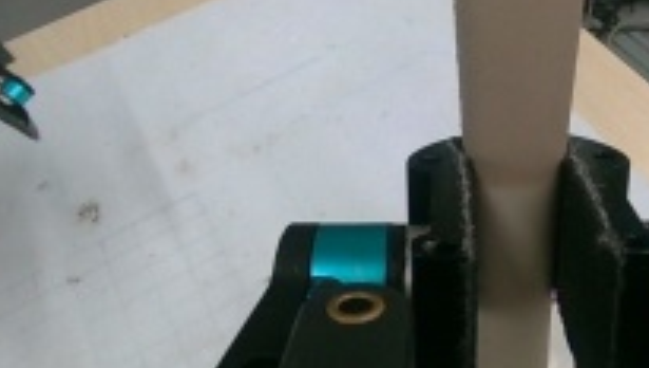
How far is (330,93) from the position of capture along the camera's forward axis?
21.61 inches

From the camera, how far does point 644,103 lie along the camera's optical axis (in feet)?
1.586

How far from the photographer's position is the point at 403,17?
58.6 centimetres

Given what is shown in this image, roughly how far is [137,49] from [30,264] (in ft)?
0.714

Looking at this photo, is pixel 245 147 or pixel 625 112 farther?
pixel 245 147

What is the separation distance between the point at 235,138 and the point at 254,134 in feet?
0.049

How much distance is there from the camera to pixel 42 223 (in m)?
0.535

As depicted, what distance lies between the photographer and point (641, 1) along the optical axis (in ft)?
4.785

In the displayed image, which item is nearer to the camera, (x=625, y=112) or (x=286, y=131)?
(x=625, y=112)

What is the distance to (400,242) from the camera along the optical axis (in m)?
0.086

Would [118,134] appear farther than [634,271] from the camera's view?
Yes

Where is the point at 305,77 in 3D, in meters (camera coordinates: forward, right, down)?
(0.568, -0.013, -0.086)

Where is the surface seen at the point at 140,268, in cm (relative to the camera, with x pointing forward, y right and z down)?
(48.9, -12.0, 5.6)

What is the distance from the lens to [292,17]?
0.619 metres

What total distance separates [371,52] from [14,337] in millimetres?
325

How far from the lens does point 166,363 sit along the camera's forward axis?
43.9 cm

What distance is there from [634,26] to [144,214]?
4.121ft
